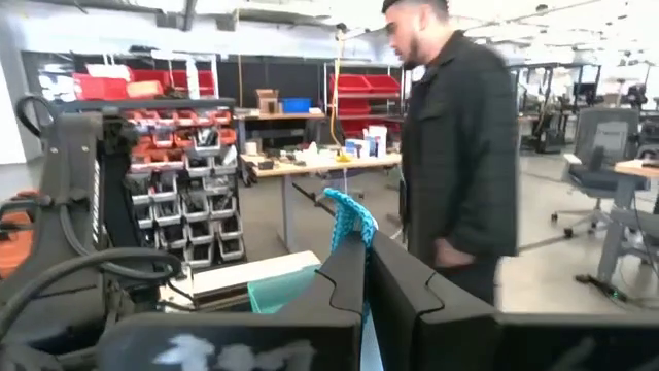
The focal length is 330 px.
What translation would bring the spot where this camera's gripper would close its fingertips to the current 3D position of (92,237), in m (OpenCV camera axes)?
(-0.212, 0.024, 0.170)

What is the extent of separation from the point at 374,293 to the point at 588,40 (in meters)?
6.63

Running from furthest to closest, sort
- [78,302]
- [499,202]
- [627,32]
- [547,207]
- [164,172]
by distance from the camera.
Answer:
[627,32] → [547,207] → [164,172] → [499,202] → [78,302]

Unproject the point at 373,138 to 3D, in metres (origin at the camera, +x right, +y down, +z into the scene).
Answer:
(0.325, -0.372, 2.552)

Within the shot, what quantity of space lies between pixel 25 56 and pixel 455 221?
5832 millimetres

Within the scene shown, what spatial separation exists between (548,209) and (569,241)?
33.88 inches

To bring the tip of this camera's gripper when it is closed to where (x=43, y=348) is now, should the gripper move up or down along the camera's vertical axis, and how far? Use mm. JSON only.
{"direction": "down", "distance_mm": 87}

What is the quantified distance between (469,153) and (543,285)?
196.4cm

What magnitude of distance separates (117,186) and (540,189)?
5.08 m

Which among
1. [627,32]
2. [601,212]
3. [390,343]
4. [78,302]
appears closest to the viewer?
[390,343]

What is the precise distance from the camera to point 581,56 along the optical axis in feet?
16.69

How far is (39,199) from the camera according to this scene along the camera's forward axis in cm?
28.0

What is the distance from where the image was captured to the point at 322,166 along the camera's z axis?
2255 mm

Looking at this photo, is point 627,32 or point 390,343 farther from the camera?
point 627,32

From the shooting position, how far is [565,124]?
5.24m

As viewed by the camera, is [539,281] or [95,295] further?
[539,281]

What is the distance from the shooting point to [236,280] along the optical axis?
73.1cm

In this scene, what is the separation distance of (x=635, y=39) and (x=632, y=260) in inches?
162.20

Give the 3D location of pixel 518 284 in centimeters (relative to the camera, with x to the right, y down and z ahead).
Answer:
(130.1, 67.6, 229.0)

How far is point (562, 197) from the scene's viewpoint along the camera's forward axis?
411.9 cm

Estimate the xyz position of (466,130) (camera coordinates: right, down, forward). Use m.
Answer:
(0.342, -0.143, 0.835)

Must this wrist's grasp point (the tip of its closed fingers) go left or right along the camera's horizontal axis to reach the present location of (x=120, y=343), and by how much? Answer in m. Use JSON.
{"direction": "left", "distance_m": 0.033}

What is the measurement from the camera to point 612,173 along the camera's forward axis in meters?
2.27

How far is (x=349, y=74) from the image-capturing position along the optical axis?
5.09 meters

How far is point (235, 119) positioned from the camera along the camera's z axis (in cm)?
231.5

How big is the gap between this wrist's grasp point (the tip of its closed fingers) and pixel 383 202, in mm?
3790

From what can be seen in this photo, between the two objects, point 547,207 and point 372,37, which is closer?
point 547,207
